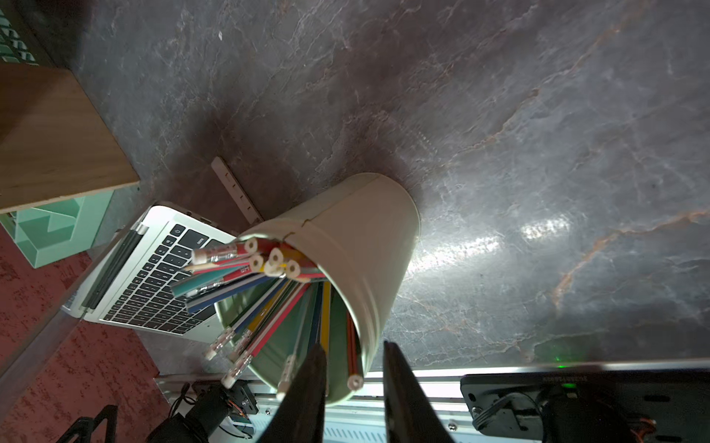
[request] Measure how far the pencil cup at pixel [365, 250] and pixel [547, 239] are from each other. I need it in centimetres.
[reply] That's roughly 17.1cm.
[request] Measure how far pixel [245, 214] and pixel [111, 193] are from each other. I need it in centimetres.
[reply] That's roughly 33.8cm.
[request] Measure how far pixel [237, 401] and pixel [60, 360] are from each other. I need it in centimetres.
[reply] That's roughly 42.9cm.
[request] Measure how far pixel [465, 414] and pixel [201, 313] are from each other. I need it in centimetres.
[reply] That's roughly 35.3cm.
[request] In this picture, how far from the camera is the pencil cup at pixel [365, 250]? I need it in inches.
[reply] Somewhere near 5.7in.
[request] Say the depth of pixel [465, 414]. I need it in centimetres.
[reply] Depth: 29.5cm.
